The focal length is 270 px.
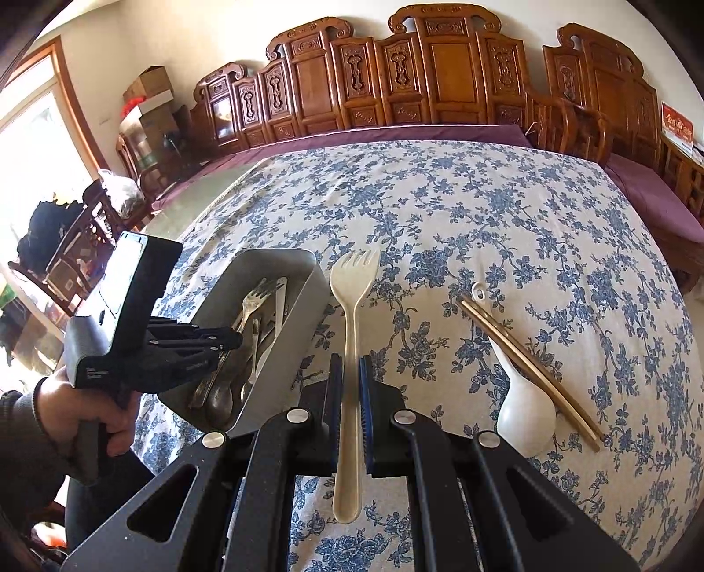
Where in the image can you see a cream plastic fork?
(350, 334)

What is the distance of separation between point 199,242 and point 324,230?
0.951 feet

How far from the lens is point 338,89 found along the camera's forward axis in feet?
3.504

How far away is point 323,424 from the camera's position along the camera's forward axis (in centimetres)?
7.9

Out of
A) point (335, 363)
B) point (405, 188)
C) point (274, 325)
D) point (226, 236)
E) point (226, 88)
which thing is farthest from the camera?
point (226, 88)

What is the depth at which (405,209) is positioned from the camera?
0.388 m

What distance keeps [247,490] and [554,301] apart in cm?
30.8

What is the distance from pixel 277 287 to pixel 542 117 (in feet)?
3.356

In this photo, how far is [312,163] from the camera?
608mm

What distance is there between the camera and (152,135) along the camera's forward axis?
1.260m

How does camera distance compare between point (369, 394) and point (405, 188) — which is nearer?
point (369, 394)

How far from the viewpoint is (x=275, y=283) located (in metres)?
0.338

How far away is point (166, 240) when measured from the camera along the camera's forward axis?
0.475 ft

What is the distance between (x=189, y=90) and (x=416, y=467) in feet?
7.552

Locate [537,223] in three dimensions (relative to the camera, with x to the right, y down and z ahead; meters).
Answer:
(0.269, -0.106, 0.312)

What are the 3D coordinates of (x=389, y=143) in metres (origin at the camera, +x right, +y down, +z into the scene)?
(0.098, -0.388, 0.601)

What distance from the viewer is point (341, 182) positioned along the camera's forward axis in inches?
19.60

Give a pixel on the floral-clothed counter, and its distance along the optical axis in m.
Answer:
[505,211], 0.342 m

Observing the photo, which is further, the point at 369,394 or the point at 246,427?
the point at 246,427
